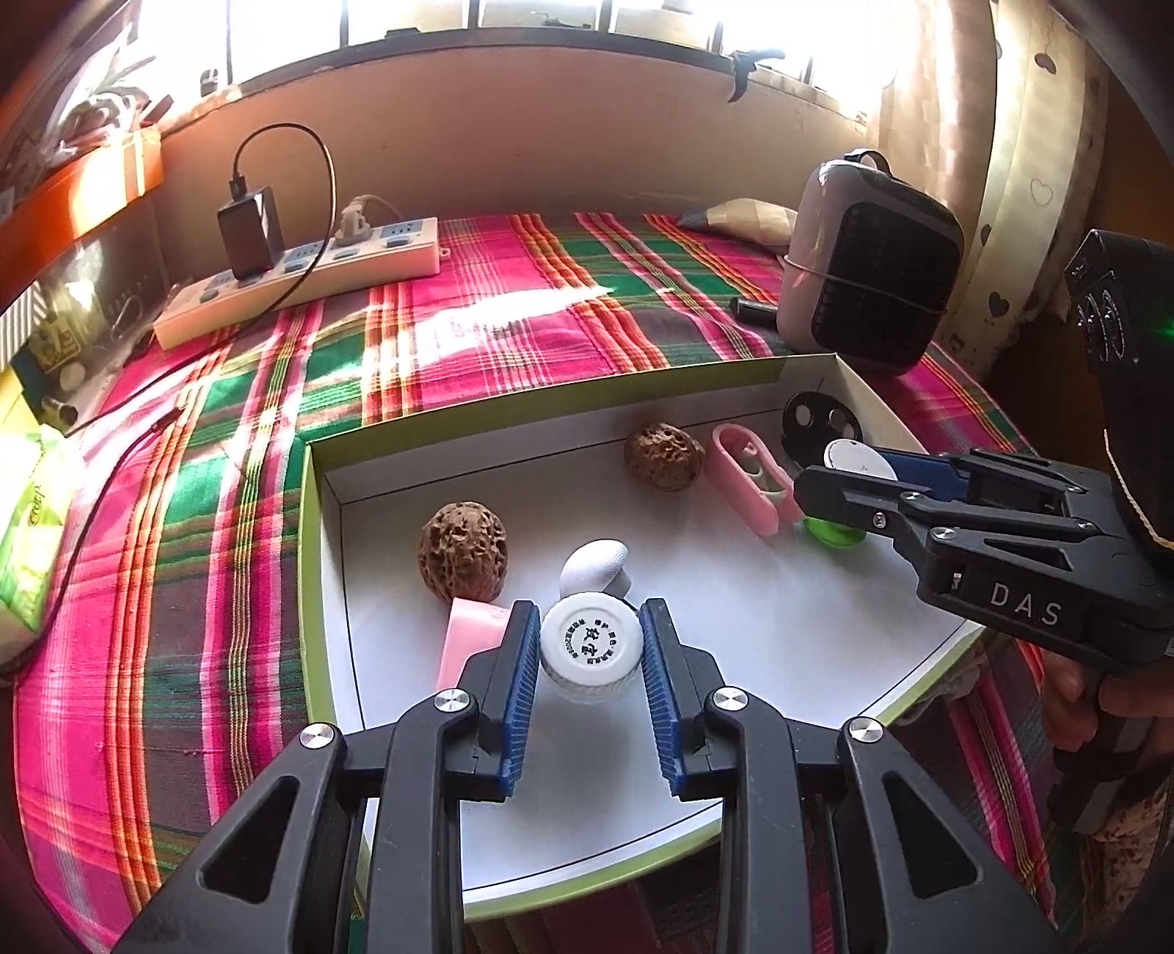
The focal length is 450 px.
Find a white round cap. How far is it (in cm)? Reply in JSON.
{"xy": [593, 637], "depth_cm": 11.4}
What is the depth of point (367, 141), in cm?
31.9
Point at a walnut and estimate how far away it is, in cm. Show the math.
Pixel: (462, 555)
Endpoints: (462, 502), (462, 597)
Size in the image = 597 - 502 = 95 px
True size: about 2.8 cm
Distance = focal length * true size / size in the image = 450 * 2.8 / 95 = 13.3 cm
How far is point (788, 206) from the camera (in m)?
0.483
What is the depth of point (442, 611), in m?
0.138
